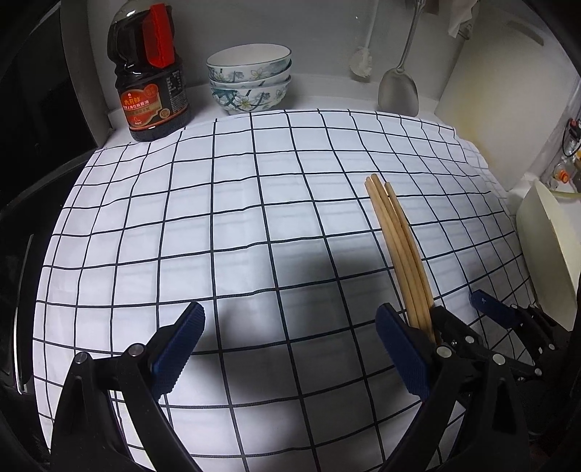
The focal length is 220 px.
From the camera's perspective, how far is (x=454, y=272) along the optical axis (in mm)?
180

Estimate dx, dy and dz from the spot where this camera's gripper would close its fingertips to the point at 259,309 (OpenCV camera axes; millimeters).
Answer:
(-22, 13, 21)

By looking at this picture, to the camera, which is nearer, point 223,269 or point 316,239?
point 223,269

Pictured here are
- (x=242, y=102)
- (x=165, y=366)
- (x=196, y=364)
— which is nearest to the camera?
(x=165, y=366)

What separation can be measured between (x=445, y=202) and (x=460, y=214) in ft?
0.088

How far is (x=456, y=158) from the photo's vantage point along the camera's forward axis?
298 mm

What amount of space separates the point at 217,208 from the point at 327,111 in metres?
0.211

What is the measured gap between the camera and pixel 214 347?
0.133 meters

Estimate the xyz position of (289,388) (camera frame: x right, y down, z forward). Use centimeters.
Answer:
(-0.1, 9.5, 12.3)

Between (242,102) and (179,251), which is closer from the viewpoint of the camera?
(179,251)

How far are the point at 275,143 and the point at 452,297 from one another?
254mm

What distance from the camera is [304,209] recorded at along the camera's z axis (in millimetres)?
201

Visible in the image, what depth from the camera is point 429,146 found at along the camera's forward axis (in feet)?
0.958

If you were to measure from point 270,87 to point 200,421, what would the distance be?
1.134ft

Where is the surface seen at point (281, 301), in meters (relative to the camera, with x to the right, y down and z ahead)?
(-0.006, 0.042, 0.156)

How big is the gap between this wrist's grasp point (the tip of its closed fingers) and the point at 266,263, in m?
0.048

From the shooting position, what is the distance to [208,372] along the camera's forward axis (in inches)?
4.86

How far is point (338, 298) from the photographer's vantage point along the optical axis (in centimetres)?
16.1

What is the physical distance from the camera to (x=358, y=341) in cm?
14.4

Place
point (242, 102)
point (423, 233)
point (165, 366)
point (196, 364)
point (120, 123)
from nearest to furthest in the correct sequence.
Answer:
point (165, 366), point (196, 364), point (423, 233), point (242, 102), point (120, 123)

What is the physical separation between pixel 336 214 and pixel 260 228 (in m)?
0.071

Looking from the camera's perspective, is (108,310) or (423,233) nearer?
(108,310)

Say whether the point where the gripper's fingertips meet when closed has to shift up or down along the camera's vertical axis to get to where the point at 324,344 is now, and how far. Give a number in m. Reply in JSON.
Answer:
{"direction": "down", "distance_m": 0.035}

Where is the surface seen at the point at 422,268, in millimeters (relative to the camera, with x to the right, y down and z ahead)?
(117, 23, 172)

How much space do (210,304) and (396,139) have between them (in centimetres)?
32.2

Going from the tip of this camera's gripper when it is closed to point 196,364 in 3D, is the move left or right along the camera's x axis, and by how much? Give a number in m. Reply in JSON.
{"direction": "left", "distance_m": 0.063}

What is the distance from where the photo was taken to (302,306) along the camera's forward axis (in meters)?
0.155
